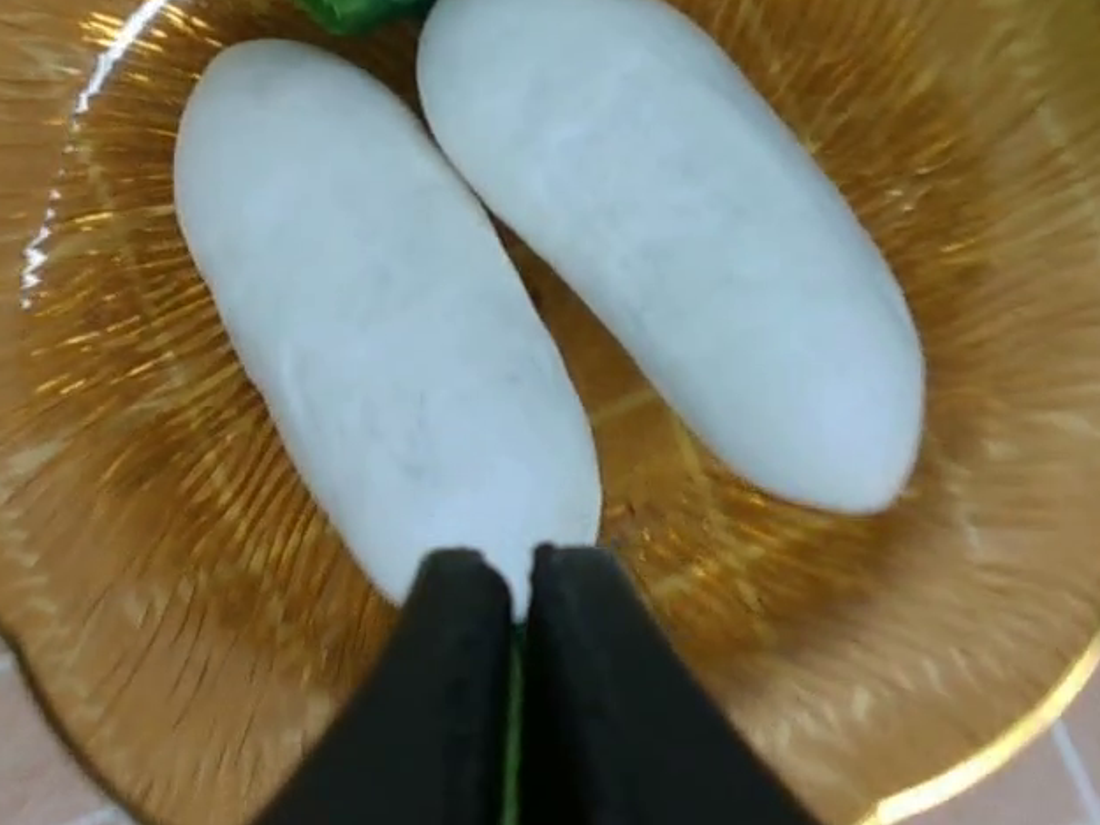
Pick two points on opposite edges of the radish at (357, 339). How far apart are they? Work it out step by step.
Real size ≈ 5.1 cm
Edge pixels: (259, 391), (508, 261)
Size in pixels = √((508 - 259)² + (391 - 261)²) = 281 px
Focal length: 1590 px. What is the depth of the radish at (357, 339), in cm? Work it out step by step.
Distance = focal length × real size / size in pixels = 1590 × 5.1 / 281 = 28.9 cm
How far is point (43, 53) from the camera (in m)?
0.31
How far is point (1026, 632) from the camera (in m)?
0.30
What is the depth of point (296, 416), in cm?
28.3
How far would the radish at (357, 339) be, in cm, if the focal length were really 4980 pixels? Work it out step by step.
Distance = focal length × real size / size in pixels = 4980 × 5.1 / 281 = 90.4 cm
